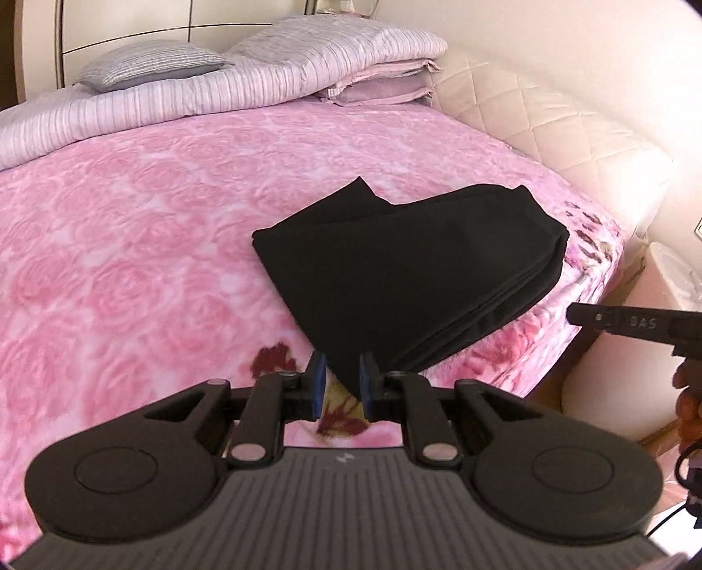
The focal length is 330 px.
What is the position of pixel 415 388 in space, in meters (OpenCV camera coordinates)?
(0.021, 0.031, 0.092)

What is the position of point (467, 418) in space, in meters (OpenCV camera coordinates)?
(0.033, 0.037, 0.080)

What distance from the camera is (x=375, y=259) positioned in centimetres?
36.3

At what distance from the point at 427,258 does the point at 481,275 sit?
0.068 m

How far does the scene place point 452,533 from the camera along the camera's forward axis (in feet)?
0.127

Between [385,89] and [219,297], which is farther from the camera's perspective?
[385,89]

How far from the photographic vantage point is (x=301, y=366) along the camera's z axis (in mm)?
268

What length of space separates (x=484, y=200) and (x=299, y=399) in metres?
0.469

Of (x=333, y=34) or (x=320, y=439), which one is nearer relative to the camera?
(x=320, y=439)

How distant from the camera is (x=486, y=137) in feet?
2.984

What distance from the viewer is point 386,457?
2.37 inches

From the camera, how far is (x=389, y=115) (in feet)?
2.983

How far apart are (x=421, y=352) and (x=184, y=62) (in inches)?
36.39

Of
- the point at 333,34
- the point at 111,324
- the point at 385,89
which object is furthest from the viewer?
the point at 385,89

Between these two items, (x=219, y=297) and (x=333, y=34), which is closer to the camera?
(x=219, y=297)

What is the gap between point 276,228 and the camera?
386mm

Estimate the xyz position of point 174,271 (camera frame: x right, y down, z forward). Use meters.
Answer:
(-0.188, -0.011, 0.328)

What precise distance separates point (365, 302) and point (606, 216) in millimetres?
778

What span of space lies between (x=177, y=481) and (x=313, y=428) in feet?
0.653

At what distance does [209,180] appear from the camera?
0.493m

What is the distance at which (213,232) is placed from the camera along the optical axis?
1.275ft

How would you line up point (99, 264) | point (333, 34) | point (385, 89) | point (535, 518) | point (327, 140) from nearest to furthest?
point (535, 518) < point (99, 264) < point (327, 140) < point (333, 34) < point (385, 89)

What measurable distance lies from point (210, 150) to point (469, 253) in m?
0.513
